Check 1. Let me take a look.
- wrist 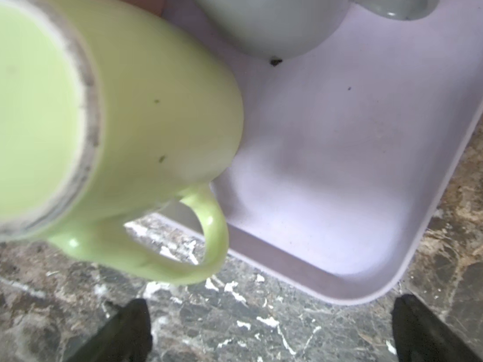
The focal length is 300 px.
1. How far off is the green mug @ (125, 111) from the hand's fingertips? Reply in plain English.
7.1 centimeters away.
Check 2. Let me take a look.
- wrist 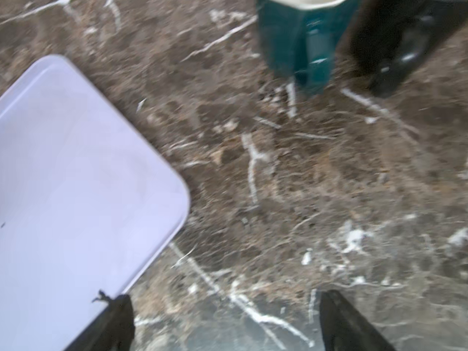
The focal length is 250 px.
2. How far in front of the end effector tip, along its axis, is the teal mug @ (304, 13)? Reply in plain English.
Something like 12.6 centimeters.
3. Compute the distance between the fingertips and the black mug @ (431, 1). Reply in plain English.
The fingertips are 22.3 centimeters from the black mug @ (431, 1).
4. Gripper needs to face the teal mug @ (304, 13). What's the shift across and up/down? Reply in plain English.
You'd go 5.2 centimeters right and 9.7 centimeters up.
